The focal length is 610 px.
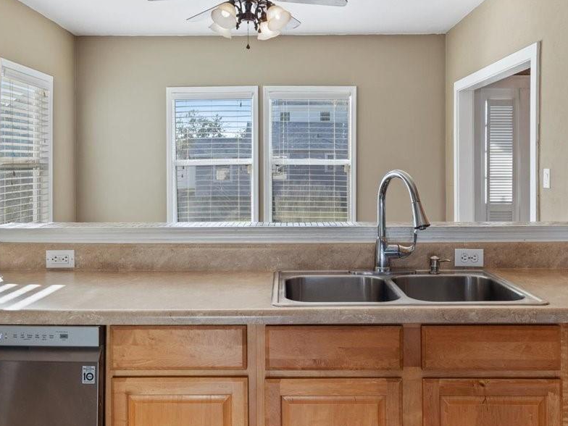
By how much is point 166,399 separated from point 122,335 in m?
0.22

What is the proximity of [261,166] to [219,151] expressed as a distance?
1.51 feet

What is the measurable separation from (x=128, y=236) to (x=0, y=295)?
53 cm

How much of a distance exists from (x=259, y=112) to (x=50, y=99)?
2030 mm

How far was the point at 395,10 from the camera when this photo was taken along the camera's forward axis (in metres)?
5.17

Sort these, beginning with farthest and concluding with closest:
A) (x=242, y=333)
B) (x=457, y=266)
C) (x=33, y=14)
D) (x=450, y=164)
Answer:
(x=450, y=164) → (x=33, y=14) → (x=457, y=266) → (x=242, y=333)

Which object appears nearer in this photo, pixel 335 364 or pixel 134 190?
pixel 335 364

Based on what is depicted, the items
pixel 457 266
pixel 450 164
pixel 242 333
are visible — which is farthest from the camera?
pixel 450 164

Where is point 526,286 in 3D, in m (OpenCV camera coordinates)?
(0.80, 0.24, 2.07)

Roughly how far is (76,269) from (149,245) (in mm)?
300

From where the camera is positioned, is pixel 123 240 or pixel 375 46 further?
pixel 375 46

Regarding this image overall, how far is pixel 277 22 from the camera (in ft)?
11.1

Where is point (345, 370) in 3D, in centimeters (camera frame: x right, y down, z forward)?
(18, 45, 182)

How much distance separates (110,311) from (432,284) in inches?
45.9

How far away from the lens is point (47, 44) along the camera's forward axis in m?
5.40

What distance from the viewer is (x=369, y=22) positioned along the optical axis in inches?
221

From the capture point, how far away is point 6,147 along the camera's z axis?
4.69m

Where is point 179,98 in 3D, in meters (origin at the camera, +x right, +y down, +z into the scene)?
(-1.09, -1.19, 6.21)

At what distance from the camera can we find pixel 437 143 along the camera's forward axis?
6.26m

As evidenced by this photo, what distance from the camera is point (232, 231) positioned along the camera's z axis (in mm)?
2359

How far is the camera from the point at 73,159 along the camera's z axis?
6.21 meters

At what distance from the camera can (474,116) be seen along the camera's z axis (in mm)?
5678

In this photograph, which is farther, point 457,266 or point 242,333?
point 457,266
